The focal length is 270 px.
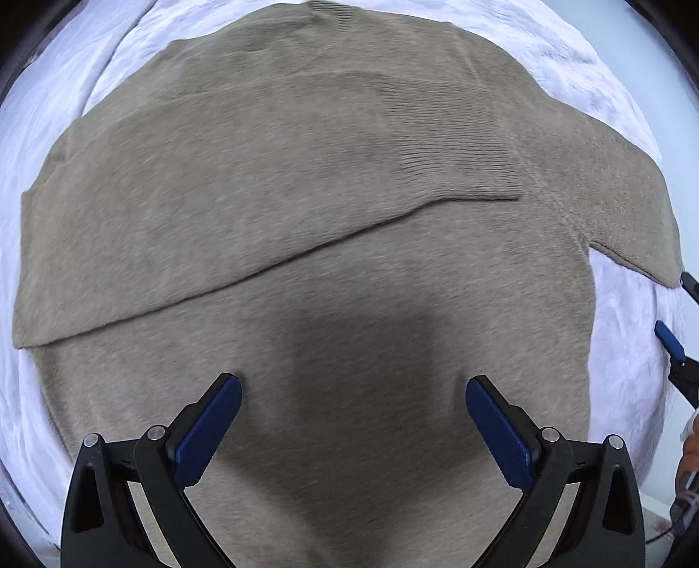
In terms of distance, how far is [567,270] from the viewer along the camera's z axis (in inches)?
5.39

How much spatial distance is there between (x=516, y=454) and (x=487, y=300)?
84 millimetres

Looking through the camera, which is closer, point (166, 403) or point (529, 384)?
point (166, 403)

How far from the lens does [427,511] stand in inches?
4.75

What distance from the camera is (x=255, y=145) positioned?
0.111m

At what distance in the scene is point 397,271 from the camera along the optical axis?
121 mm

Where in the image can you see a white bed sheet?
[624,331]

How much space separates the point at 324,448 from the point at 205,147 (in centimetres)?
16.5

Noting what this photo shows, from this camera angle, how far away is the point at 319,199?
0.114 meters

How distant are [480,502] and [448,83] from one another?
0.275m

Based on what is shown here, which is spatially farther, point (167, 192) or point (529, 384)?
point (529, 384)

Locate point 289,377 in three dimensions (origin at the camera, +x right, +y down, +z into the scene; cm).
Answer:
(-2.8, 3.7, 11.6)

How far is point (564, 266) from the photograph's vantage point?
0.137 metres

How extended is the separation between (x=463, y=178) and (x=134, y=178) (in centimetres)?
18.4

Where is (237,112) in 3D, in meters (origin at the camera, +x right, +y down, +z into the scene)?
(-0.061, -0.097, 0.109)

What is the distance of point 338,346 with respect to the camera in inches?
4.70

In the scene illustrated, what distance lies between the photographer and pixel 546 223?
0.444 ft

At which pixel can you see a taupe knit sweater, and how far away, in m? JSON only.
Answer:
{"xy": [305, 227], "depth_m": 0.111}

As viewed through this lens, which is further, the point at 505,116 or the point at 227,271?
the point at 505,116

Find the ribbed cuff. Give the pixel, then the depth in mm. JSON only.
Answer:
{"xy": [454, 148], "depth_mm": 126}
